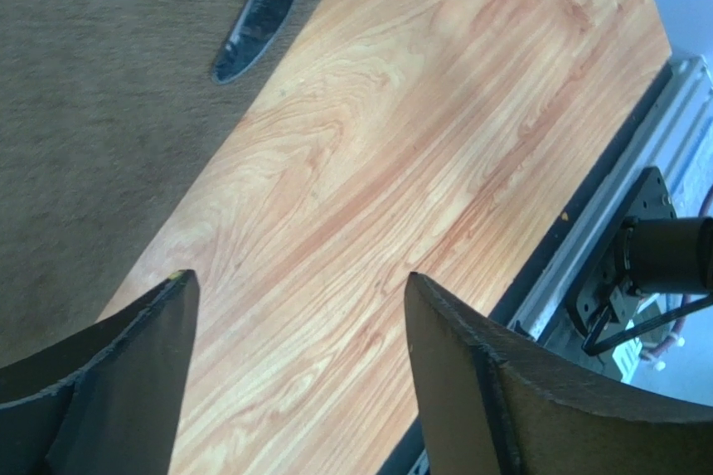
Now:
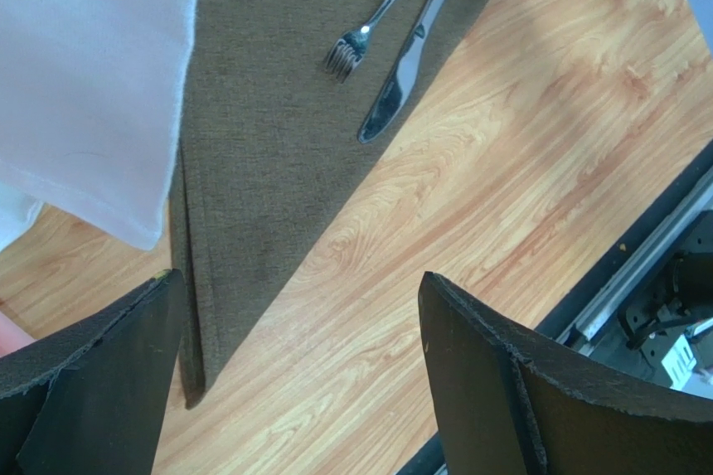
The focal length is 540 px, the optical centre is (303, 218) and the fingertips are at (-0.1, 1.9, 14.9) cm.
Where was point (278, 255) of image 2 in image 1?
[67, 285]
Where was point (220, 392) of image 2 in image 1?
out of view
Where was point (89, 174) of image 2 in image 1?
out of view
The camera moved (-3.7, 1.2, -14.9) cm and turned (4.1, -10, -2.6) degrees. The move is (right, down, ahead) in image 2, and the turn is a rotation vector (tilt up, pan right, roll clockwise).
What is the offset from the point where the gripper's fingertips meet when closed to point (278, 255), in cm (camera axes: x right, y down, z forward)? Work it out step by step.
Match in image 1: (67, 285)
Lens distortion: small
Corrected for the turn = (67, 285) rotated by (-4.1, 10, 2.6) degrees = (167, 311)
Shift in x = 167 − 278 = -111 px
Pixels from centre = 167 − 303 = -136 px
Depth = (focal length × move right − pixels from centre × move ahead) / shift = (540 × (-3.7) − (-136) × (-14.9)) / (-111) = (-1998 − 2026.4) / (-111) = -4024.4 / (-111) = 36.3 cm
Right of the camera = (x − centre x) × depth / focal length = (278 − 303) × 36.3 / 540 = -1.7 cm
Down from the camera = (y − centre y) × depth / focal length = (255 − 218) × 36.3 / 540 = 2.5 cm
From the fingertips = (right, down, depth) − fingertips = (-1.7, 2.5, 36.3) − (-0.1, 1.9, 14.9) = (-1.6, 0.6, 21.4) cm
Would the fingertips close on that exact spot? no
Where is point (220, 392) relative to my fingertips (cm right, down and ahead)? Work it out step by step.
Match in image 1: out of view, so can't triangulate
Estimated depth ≈ 34.7 cm
Right of the camera = (x − centre x) × depth / focal length = (220 − 303) × 34.7 / 540 = -5.3 cm
Down from the camera = (y − centre y) × depth / focal length = (392 − 218) × 34.7 / 540 = 11.2 cm
From the fingertips = (right, down, depth) − fingertips = (-5.3, 11.2, 34.7) − (-0.1, 1.9, 14.9) = (-5.2, 9.3, 19.8) cm
Would the fingertips close on that exact spot? no
